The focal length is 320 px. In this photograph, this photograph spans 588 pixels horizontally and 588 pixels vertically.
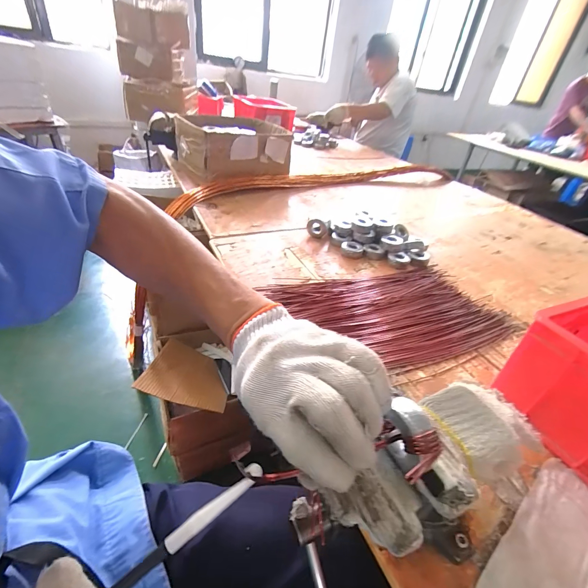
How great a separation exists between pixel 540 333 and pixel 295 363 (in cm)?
33.7

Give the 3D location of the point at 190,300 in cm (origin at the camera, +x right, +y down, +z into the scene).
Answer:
(-10.0, 0.6, 30.7)

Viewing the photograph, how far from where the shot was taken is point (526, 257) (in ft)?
2.802

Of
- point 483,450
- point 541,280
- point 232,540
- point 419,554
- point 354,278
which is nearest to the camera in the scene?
point 483,450

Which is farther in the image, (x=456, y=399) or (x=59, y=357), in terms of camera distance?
(x=59, y=357)

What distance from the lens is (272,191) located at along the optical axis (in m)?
1.068

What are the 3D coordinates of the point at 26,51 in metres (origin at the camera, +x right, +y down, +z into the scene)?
(-1.423, -1.292, 1.689)

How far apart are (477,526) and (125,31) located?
9.147 ft

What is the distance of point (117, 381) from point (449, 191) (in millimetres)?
1563

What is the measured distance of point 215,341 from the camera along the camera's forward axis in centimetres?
114.0

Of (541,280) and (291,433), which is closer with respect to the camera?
(291,433)

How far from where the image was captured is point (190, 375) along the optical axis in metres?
0.981

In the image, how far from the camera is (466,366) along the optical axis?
0.507 metres

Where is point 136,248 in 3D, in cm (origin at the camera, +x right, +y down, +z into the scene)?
(-15.2, -4.4, 30.6)

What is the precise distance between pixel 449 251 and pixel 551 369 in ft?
1.655

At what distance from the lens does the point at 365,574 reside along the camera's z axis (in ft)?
3.039

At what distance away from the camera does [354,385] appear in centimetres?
20.0

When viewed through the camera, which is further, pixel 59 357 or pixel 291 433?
pixel 59 357

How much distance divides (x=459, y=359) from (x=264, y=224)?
22.40 inches

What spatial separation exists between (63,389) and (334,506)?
1.432 meters

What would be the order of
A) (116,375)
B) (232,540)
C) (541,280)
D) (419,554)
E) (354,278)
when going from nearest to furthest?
1. (419,554)
2. (232,540)
3. (354,278)
4. (541,280)
5. (116,375)

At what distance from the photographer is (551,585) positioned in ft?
0.958

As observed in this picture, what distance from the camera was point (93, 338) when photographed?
4.802 ft
